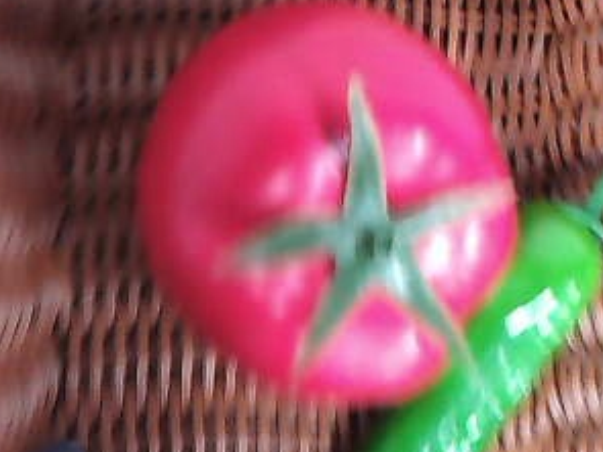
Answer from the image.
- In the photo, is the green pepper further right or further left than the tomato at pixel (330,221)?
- right
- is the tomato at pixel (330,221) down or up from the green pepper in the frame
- up
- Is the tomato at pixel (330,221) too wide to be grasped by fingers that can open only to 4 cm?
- yes
